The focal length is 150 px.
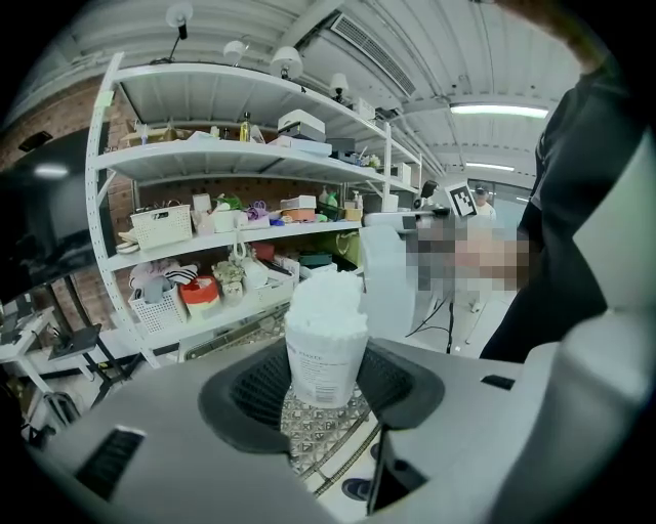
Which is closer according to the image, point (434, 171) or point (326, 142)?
point (326, 142)

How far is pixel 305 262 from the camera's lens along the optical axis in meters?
1.149

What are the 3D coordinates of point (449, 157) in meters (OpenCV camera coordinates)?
(3.589, -3.016, 3.214)

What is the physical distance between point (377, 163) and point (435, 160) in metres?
3.281

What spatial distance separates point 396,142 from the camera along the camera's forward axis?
130.5 centimetres

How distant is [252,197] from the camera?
121.9 cm

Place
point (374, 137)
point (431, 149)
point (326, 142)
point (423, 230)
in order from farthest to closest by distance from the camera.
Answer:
point (431, 149), point (374, 137), point (326, 142), point (423, 230)

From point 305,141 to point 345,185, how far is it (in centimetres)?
115.7

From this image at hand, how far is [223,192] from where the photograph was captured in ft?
3.456

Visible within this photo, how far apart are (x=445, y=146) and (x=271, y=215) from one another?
14.853 feet

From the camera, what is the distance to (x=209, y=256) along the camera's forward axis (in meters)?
1.108

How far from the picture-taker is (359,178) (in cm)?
137.3

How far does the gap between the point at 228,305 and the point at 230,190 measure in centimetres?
90.3

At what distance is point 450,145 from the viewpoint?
8.561ft

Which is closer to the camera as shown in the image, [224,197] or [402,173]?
[224,197]

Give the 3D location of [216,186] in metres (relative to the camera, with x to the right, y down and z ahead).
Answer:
(-0.844, -0.589, 1.000)

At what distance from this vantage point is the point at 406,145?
8.047ft

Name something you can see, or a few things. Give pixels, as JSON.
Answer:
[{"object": "container", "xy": [326, 358]}]
